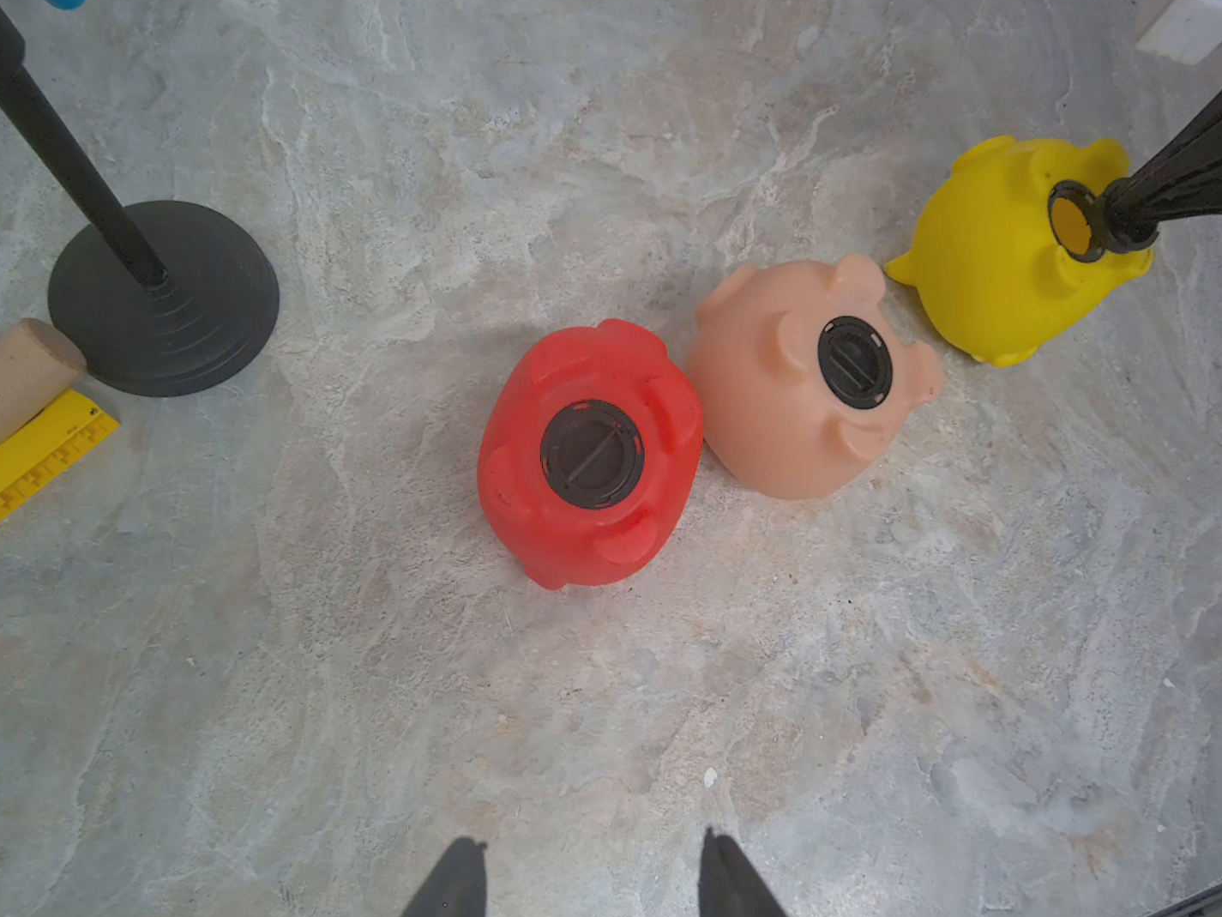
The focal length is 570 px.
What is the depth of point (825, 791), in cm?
30.5
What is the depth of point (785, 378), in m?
0.27
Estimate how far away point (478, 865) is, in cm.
10.0
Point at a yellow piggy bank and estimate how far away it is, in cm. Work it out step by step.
Pixel: (1007, 286)
Edges: (964, 155), (1081, 316)
Span in pixels = √((1081 − 964)² + (316 − 155)²) = 199 px
Real span ≈ 11.7 cm
Depth = focal length × real span ÷ span in pixels = 570 × 11.7 ÷ 199 = 33.5 cm
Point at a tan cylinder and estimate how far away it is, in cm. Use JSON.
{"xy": [29, 368], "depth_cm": 26.4}
